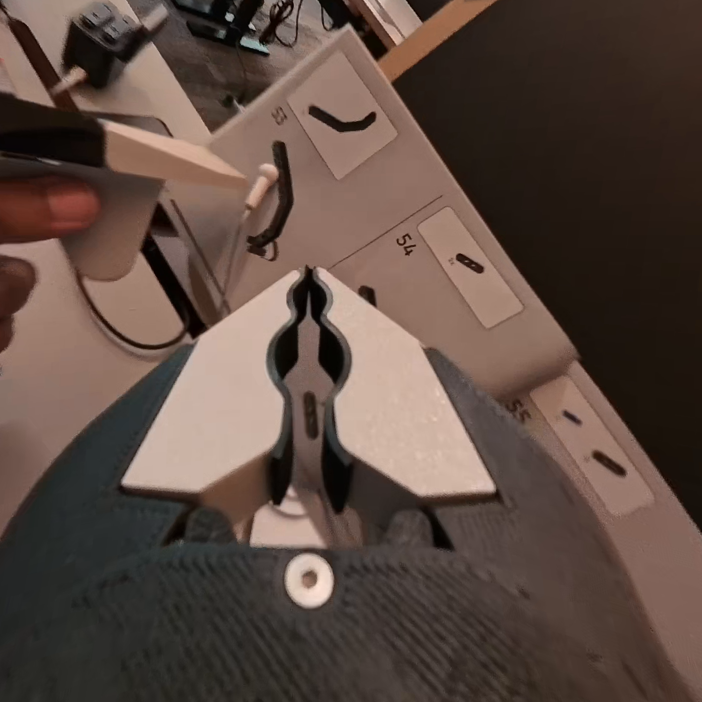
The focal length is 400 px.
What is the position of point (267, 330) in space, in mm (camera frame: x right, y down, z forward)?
(-22, -6, 98)

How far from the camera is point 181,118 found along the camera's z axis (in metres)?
0.445

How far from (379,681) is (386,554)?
0.042 feet

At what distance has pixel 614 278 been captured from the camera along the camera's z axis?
170mm

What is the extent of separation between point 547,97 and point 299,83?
4.45 inches

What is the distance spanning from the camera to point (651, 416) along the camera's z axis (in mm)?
173

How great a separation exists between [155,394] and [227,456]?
23 mm

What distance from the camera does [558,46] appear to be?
162mm

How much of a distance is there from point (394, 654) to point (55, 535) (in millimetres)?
49

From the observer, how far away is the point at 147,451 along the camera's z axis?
0.069 metres

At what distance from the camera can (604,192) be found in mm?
166

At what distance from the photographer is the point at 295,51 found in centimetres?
249.9

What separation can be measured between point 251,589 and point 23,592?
0.030m

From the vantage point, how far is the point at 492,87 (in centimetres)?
16.6

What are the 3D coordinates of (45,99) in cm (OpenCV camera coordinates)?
(-29.5, -24.3, 32.7)

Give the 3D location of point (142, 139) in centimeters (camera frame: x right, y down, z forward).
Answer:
(-7.4, -7.5, 12.5)

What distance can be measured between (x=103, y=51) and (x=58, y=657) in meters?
0.495

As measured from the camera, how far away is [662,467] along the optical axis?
17.5 cm
